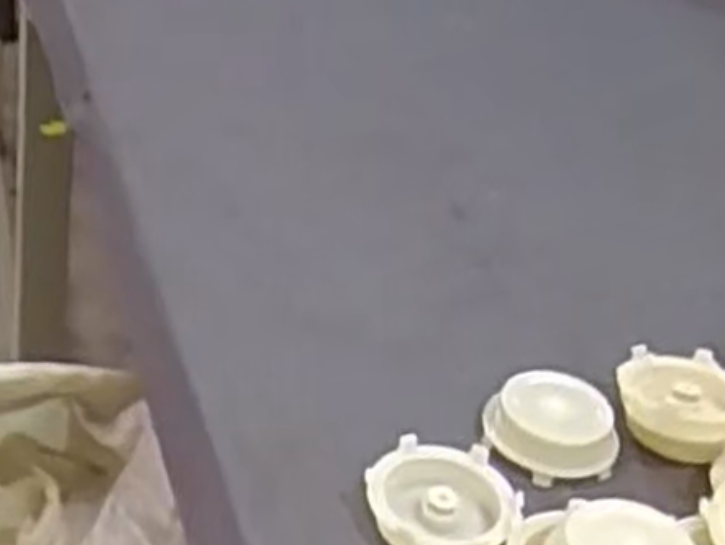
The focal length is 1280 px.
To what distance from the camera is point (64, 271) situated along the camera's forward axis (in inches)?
71.73

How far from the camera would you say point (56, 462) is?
2.410 feet

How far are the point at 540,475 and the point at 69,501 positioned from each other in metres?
0.30

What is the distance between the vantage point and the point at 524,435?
54.9cm

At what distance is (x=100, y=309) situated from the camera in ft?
5.94

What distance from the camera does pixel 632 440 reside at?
1.899ft

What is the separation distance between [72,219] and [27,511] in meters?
1.12

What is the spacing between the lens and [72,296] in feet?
5.97

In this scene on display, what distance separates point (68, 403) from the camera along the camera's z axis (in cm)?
69.1

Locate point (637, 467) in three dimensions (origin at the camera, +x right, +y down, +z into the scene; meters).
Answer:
(0.122, 0.086, 0.576)

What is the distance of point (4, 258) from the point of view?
185.2 cm

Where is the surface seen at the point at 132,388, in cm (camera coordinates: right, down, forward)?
(-12.3, 6.2, 68.3)

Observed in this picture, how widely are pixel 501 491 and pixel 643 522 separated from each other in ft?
0.20

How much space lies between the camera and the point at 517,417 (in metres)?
0.55

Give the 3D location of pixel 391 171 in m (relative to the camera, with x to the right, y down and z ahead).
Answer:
(0.024, -0.085, 1.076)

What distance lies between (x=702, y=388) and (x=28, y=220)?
4.650 ft

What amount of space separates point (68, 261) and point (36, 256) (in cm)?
5.4
